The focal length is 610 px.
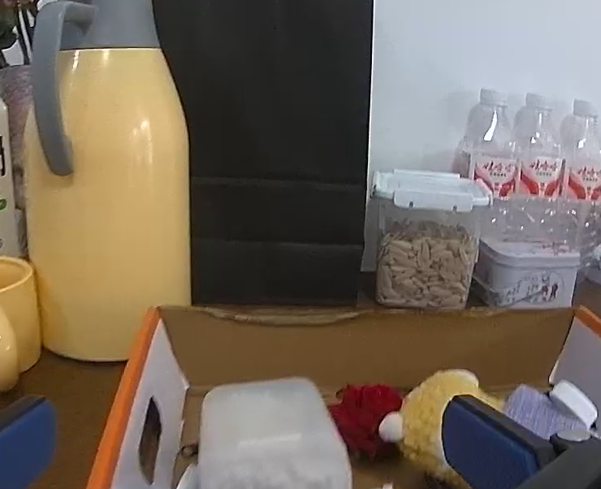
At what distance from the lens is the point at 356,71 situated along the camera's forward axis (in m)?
0.56

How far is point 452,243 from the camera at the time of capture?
23.32 inches

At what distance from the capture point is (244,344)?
42.4cm

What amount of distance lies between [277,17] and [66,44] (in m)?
0.21

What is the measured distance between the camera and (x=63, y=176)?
1.382ft

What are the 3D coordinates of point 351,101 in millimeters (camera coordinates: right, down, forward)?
(49, -135, 566)

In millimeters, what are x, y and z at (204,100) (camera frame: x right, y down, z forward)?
(-92, -140, 572)

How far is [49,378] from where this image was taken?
43.8 centimetres

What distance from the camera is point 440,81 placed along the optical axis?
679mm

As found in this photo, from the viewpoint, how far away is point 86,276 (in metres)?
0.45

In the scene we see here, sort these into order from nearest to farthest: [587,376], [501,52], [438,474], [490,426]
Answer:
[490,426], [438,474], [587,376], [501,52]

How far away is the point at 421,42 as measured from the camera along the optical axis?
0.67m

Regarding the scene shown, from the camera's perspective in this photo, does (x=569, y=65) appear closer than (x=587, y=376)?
No

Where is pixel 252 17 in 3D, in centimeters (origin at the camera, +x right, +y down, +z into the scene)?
(-4.4, -21.7, 55.1)

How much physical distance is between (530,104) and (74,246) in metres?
0.53

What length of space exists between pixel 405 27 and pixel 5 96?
1.444ft

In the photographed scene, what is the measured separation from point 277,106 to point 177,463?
35.1 cm

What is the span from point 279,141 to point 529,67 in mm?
336

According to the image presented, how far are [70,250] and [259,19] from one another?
0.28 metres

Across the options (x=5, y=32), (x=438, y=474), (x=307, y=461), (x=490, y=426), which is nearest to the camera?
(x=490, y=426)

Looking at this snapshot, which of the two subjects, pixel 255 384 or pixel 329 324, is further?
pixel 329 324

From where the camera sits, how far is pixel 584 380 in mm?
416

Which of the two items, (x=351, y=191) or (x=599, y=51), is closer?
(x=351, y=191)
